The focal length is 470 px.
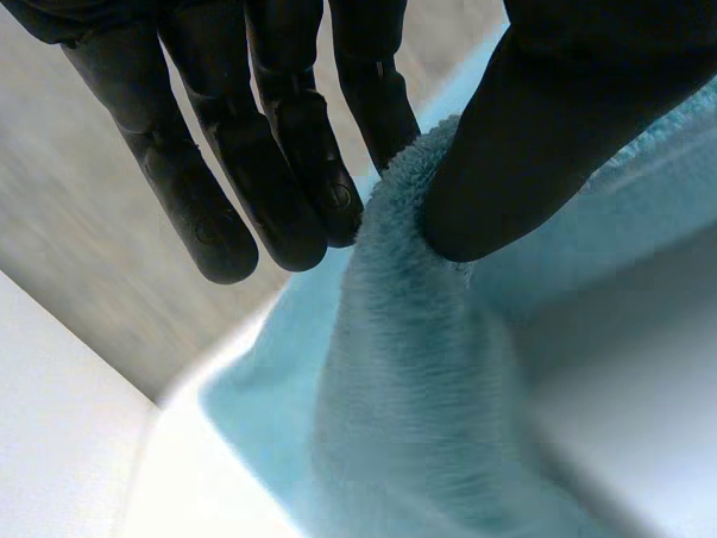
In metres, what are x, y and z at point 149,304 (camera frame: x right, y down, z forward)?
(-0.275, 0.046, 0.607)

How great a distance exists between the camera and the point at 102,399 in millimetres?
529

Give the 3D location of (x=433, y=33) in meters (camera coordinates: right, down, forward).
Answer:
(0.100, -0.314, 0.626)

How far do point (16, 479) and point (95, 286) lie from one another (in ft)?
0.91

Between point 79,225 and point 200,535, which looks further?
point 79,225

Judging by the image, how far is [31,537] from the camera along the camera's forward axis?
1.083 ft

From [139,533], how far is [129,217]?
0.36m

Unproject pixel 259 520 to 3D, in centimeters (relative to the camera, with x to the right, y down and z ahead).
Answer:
(-6.5, 16.5, 30.0)

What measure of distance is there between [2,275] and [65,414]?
0.679 ft

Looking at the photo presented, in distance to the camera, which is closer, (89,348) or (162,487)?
(162,487)

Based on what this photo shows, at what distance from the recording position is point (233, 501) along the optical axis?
335 mm

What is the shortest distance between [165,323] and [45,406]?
0.19 m

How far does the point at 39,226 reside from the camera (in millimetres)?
552

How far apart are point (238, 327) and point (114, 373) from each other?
0.17m

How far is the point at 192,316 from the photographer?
0.63 metres

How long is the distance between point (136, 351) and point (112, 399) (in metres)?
0.09

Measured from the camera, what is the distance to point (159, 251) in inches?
23.45

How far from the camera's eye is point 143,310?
23.89 inches

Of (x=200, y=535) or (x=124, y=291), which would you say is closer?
(x=200, y=535)

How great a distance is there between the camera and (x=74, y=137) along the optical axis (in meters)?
0.54

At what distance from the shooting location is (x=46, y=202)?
548 mm
